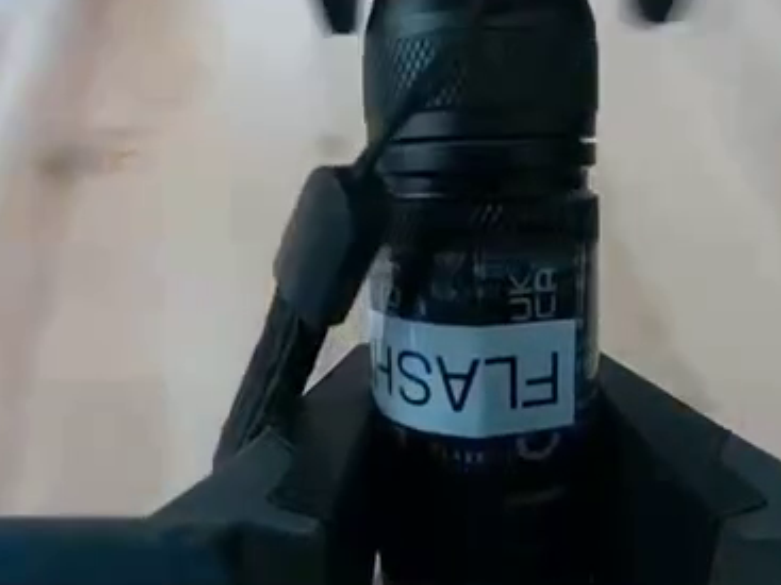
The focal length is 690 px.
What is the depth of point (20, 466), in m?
0.190
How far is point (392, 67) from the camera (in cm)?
7.8
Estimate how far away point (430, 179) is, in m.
0.077
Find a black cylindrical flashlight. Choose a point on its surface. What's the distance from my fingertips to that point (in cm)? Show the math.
Where the fingertips would meet: pixel (468, 376), depth ≈ 11.0 cm
Black cylindrical flashlight: pixel (482, 47), depth ≈ 7.4 cm
Forward = object depth - fingertip depth = 7.4 - 11.0 = -3.6 cm
Right of the fingertips ≈ -0.2 cm
Down from the fingertips ≈ -4.1 cm
Straight-line distance = √(forward² + right² + down²) = √((-3.6)² + (-0.2)² + (-4.1)²) = 5.5 cm
